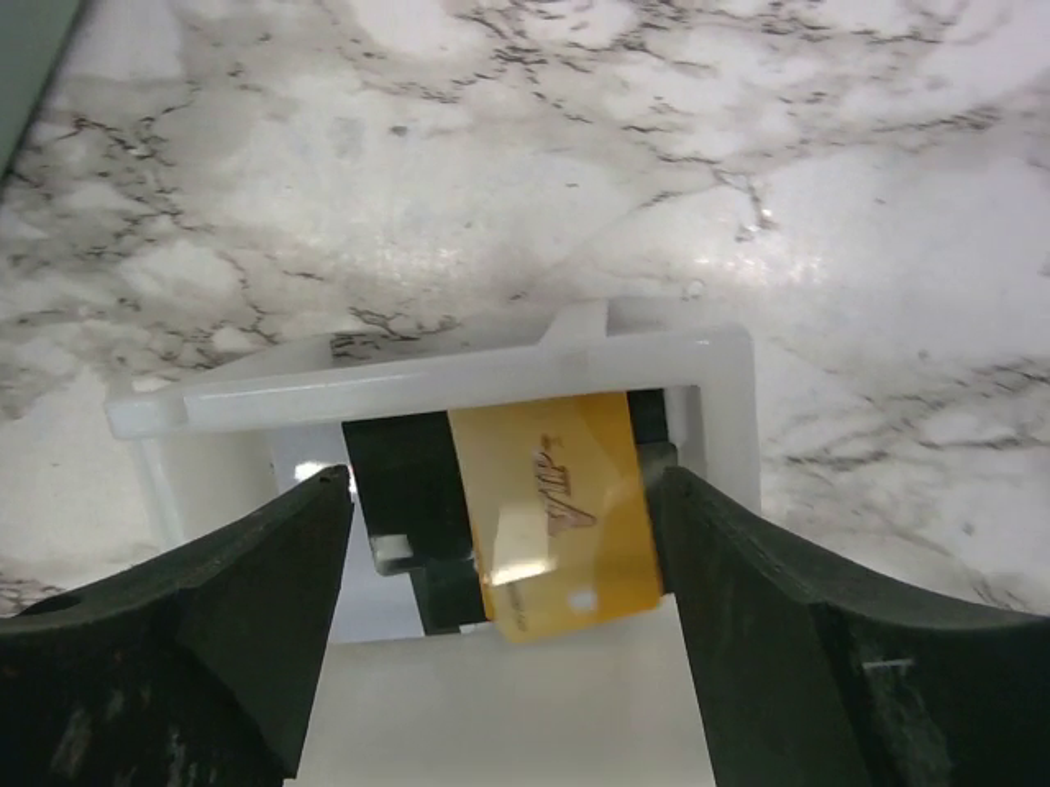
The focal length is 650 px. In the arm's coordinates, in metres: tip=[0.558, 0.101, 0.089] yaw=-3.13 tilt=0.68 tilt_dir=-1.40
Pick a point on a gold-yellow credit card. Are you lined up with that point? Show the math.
Gold-yellow credit card: pixel (548, 468)
Going straight down, the gripper lands at: (518, 456)
Error right in the image ≈ 0.008 m
Error up in the image ≈ -0.003 m
Image right, in the arm's axes = (cos(yaw), sin(yaw)) = (cos(-3.13), sin(-3.13)) = (-1.000, -0.012)
Image up, in the arm's axes = (-sin(yaw), cos(yaw)) = (0.012, -1.000)
Move = error right × image right + error up × image up = 0.008 × (-1.000, -0.012) + (-0.003) × (0.012, -1.000) = (-0.008, 0.003) m
Target = tip + move = (0.558, 0.101) + (-0.008, 0.003) = (0.550, 0.104) m
Distance to move = √((-0.008)² + 0.003²) = 0.009 m
Lined up (within 0.02 m)? 0.009 < 0.02, so yes
